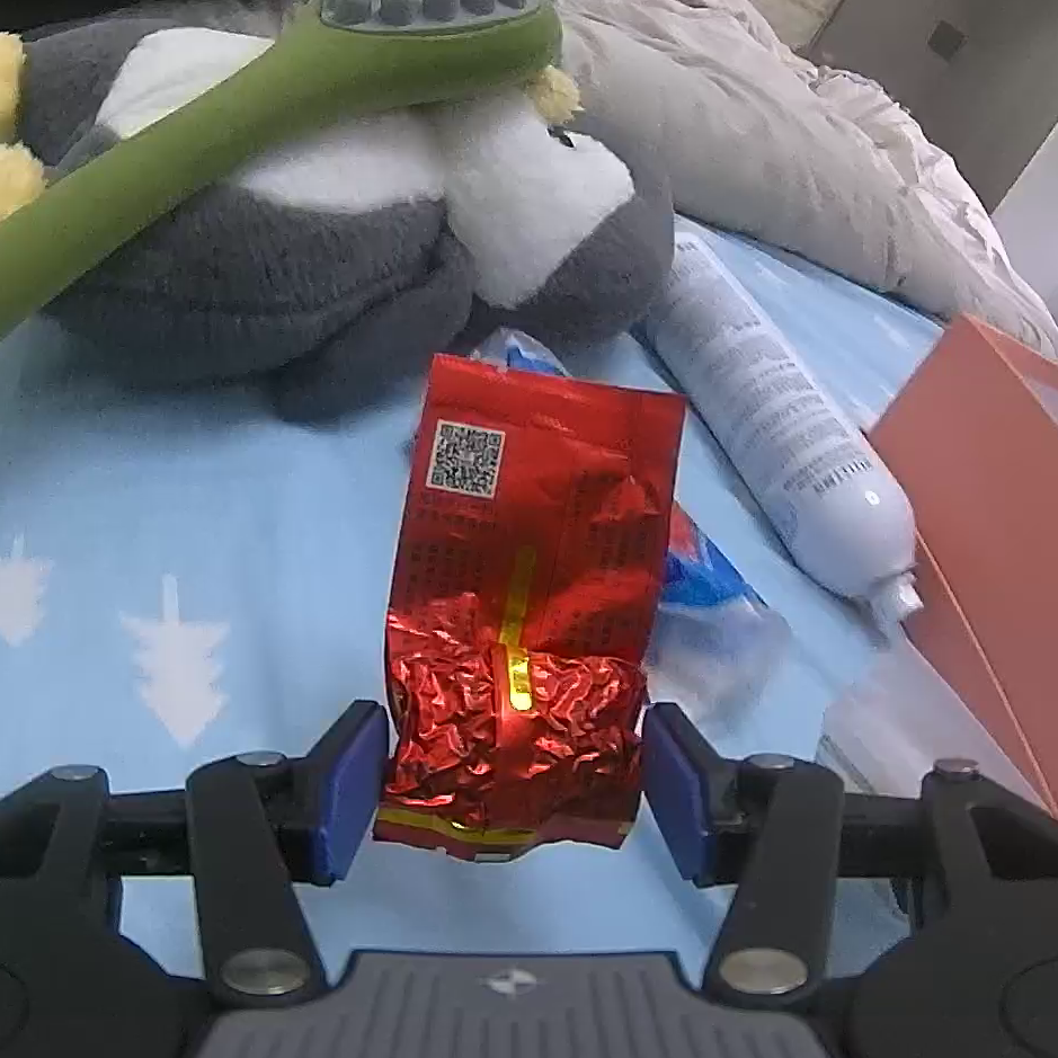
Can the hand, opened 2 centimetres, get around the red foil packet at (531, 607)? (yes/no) No.
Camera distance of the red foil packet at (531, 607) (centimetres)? Maybe 16.0 centimetres.
